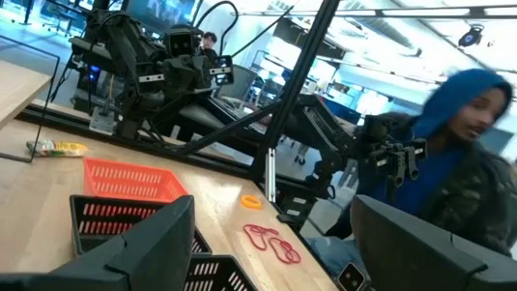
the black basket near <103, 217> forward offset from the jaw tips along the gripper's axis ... 26.1 cm
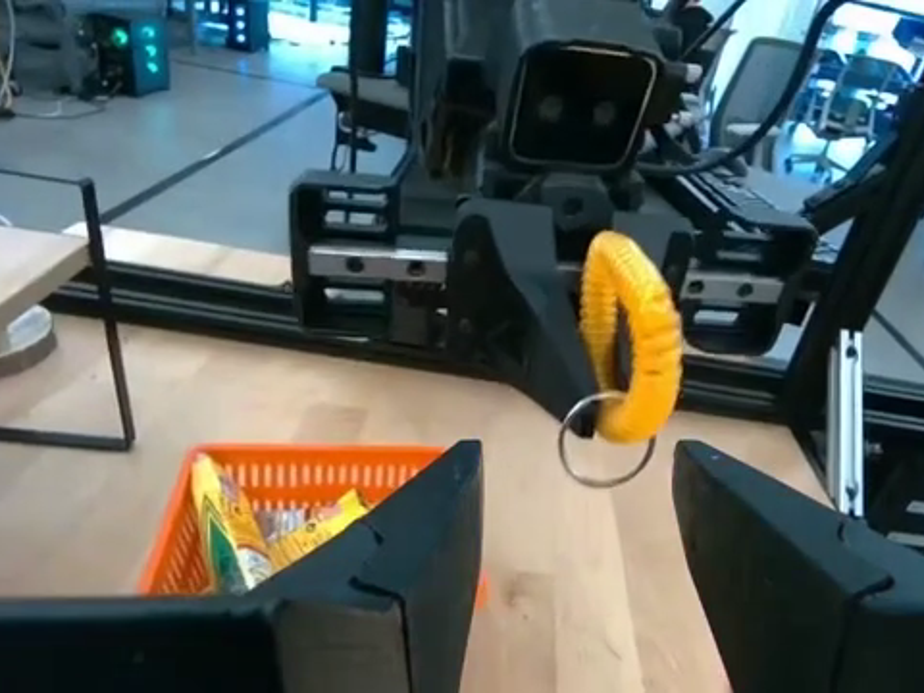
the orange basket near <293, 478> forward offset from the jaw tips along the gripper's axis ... 21.7 cm
